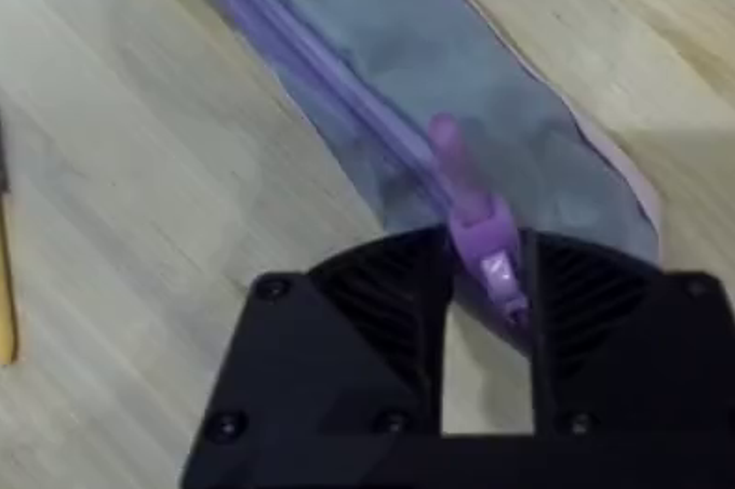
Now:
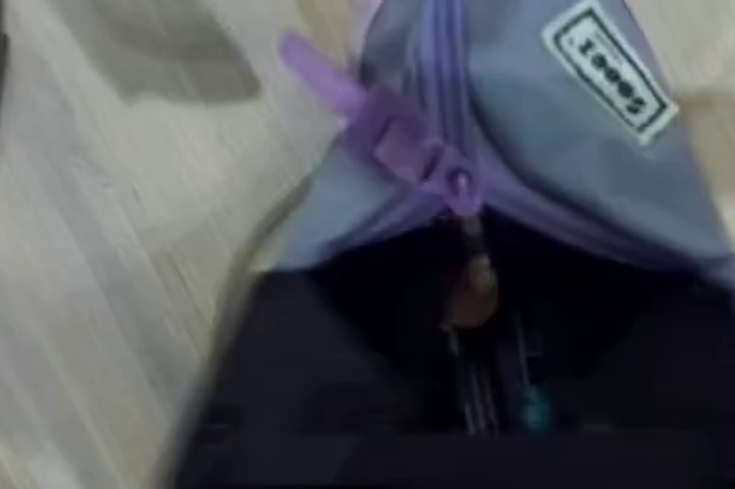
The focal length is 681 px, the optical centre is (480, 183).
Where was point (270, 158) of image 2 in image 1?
[200, 120]
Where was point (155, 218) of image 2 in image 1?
[135, 197]
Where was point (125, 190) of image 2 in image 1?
[108, 184]
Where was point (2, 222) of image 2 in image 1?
[30, 242]
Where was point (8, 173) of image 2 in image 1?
[24, 204]
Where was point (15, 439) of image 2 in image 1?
[87, 410]
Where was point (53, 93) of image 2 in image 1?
[38, 133]
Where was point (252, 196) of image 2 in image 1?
[196, 153]
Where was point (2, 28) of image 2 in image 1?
out of view
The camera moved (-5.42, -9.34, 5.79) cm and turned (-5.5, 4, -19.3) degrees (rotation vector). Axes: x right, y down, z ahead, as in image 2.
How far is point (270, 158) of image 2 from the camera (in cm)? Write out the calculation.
In image 1: (200, 120)
Lens distortion: small
With the camera's turn undone = (200, 120) rotated by (5.5, -4, 19.3) degrees = (187, -51)
Parallax in y = -51 - 158 = -209 px
Pixels from centre = -51 - 183 = -234 px
Depth = (focal length * move down - pixels from centre * move ahead) / parallax = (681 * (-9.34) - (-234) * 5.79) / (-209) = (-6360.54 - (-1354.86)) / (-209) = -5005.68 / (-209) = 24.0 cm
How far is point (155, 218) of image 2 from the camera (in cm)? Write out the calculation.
In image 1: (135, 197)
Lens distortion: small
With the camera's turn undone = (135, 197) rotated by (5.5, -4, 19.3) degrees = (96, 3)
Parallax in y = 3 - 218 = -215 px
Pixels from centre = 3 - 183 = -180 px
Depth = (focal length * move down - pixels from centre * move ahead) / parallax = (681 * (-9.34) - (-180) * 5.79) / (-215) = (-6360.54 - (-1042.2)) / (-215) = -5318.34 / (-215) = 24.7 cm
